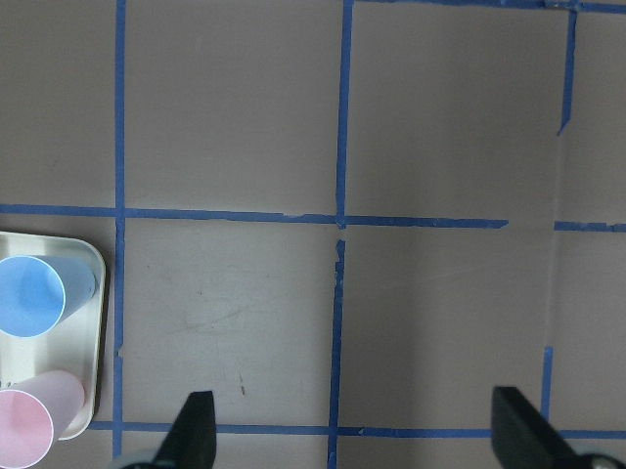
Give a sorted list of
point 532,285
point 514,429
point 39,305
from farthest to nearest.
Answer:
1. point 532,285
2. point 39,305
3. point 514,429

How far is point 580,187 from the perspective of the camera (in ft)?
1.649

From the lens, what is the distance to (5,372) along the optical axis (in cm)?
50.0

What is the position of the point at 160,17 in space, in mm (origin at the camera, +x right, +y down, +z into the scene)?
(-164, -232, 479)

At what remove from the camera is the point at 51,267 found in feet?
1.353

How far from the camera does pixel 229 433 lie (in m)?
0.513

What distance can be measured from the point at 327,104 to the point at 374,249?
0.166 metres

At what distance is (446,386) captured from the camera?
1.689ft

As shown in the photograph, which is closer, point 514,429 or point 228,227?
point 514,429

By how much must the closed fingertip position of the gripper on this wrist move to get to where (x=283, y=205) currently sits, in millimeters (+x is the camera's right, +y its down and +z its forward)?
(-48, -91, 336)

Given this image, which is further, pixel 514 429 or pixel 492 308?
pixel 492 308

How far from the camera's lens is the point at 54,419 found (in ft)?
1.385

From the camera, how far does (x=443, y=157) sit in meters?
0.496

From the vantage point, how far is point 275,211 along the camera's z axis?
0.497m

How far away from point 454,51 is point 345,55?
4.61 inches

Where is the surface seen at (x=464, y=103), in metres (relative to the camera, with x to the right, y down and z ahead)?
(0.161, -0.145, 0.492)

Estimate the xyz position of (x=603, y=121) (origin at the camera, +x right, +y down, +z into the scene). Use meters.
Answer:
(0.316, -0.126, 0.498)

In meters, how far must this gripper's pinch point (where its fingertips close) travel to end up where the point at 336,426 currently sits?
0.389

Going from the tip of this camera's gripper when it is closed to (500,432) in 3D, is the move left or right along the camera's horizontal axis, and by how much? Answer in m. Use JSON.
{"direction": "right", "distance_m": 0.044}

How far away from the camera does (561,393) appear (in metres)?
0.519

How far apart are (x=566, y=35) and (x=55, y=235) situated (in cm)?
59.6

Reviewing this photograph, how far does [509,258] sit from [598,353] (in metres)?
0.153

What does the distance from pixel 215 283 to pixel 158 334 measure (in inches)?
3.36

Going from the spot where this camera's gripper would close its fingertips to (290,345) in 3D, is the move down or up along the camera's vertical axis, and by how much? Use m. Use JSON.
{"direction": "down", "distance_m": 0.065}

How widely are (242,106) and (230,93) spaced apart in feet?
0.060

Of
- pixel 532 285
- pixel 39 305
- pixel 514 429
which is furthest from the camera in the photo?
pixel 532 285
